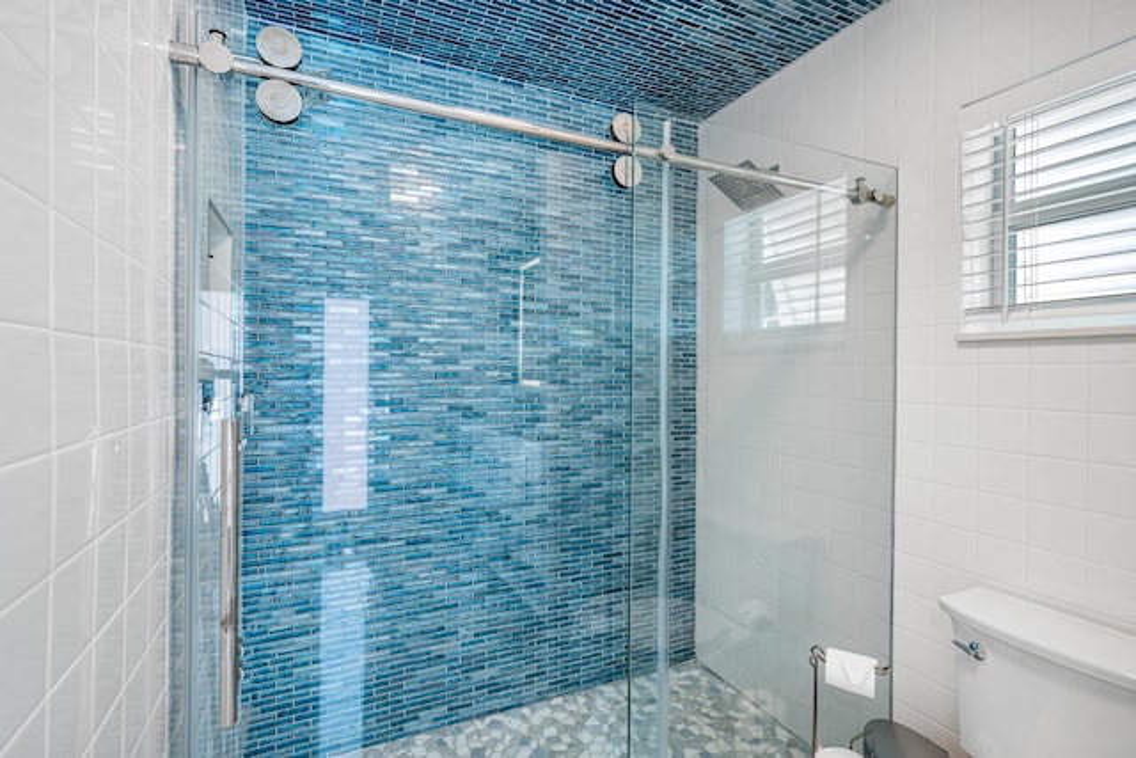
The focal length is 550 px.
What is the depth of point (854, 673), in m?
1.44
